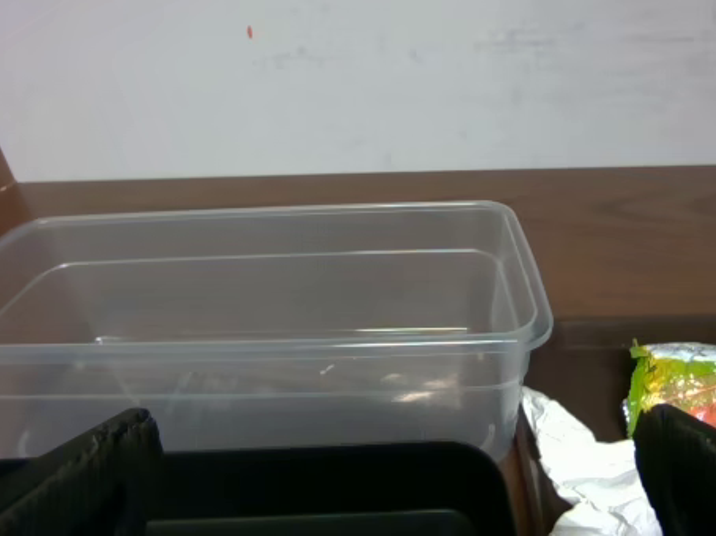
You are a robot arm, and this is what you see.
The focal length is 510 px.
Q1. Need to align with the white napkin at pixel (x=589, y=467): what's my horizontal and vertical correction? Answer in millimeters. Just the number. Positive means left and up.
A1. -96, -133

Q2. How far does the arm still need to advance before the fingertips are even with the white napkin at pixel (x=589, y=467)? Answer in millimeters. Just the number.
A2. 109

